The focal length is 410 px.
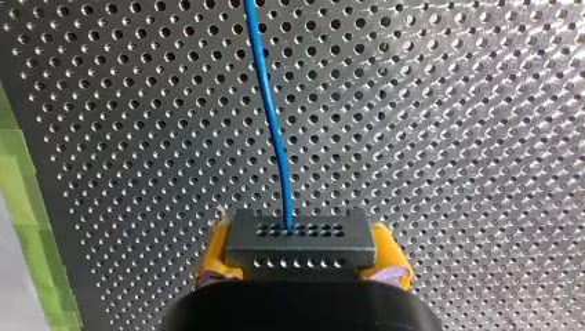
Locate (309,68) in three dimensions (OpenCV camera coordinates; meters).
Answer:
(0.013, -0.093, 0.355)

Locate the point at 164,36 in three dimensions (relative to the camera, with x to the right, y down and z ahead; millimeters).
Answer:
(-107, -117, 346)

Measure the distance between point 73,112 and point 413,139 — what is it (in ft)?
1.022

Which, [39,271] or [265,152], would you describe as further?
[39,271]

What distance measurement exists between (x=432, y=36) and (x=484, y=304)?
316mm

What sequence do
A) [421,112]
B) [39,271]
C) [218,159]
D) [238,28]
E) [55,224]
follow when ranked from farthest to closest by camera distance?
[39,271] > [55,224] > [218,159] > [421,112] > [238,28]

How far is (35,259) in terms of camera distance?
1.520 ft

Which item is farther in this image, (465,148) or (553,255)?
(553,255)

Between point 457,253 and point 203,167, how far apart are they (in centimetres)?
28.2

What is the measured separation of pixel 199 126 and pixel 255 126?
5.2 cm

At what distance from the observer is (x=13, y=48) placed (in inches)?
13.90

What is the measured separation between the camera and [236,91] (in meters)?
0.367

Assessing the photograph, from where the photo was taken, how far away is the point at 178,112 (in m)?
0.377

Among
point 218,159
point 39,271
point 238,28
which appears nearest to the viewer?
point 238,28

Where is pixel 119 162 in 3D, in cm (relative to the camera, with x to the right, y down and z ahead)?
(-16.9, -1.5, 40.2)

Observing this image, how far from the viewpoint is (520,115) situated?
37.3 cm

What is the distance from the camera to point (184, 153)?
397 millimetres

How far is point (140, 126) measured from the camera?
1.272ft

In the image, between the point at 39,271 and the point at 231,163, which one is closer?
the point at 231,163

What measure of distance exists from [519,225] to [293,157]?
0.243 meters

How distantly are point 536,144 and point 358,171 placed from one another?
16.4cm

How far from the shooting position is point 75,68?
1.180ft

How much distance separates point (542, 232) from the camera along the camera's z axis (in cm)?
43.2
